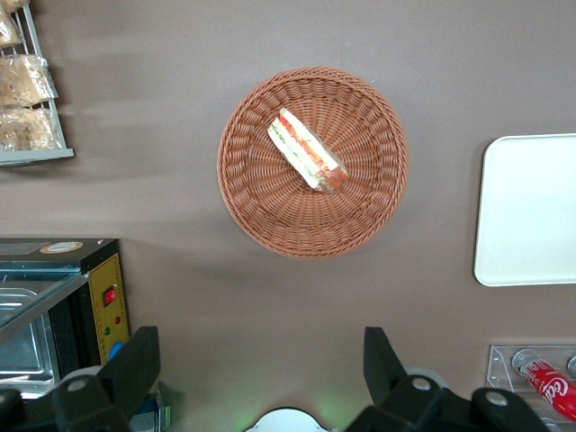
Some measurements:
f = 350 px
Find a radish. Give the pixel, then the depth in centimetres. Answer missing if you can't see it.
missing

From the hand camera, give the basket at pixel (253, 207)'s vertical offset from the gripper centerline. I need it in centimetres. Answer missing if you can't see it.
0.4 centimeters up

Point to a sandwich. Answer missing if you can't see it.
(307, 151)

